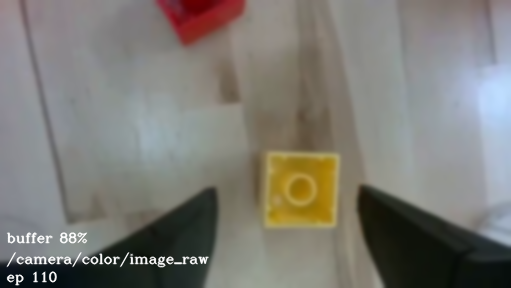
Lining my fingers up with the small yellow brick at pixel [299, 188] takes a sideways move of 5 millimetres to the right.
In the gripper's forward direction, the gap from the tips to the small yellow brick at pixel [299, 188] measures 20 millimetres.
